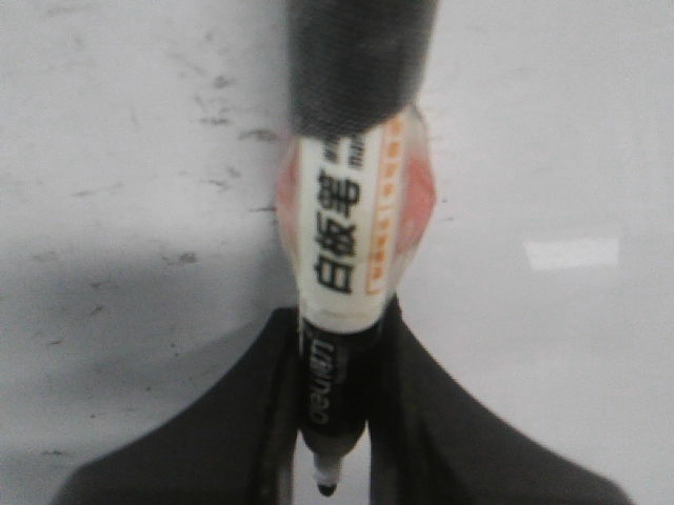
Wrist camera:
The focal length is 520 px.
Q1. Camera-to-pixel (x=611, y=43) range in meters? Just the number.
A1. 0.090

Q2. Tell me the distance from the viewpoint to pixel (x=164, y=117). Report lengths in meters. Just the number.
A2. 0.095

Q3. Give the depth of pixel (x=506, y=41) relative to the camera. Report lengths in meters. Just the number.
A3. 0.089

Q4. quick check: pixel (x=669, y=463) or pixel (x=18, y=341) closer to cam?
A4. pixel (x=18, y=341)

